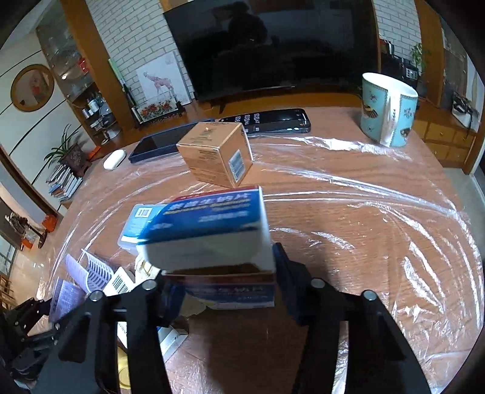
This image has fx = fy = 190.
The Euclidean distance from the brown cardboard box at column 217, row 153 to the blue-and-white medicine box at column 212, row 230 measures 0.10 m.
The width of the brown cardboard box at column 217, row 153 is 0.08 m.
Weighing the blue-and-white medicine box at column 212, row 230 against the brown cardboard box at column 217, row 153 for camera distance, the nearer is the blue-and-white medicine box.
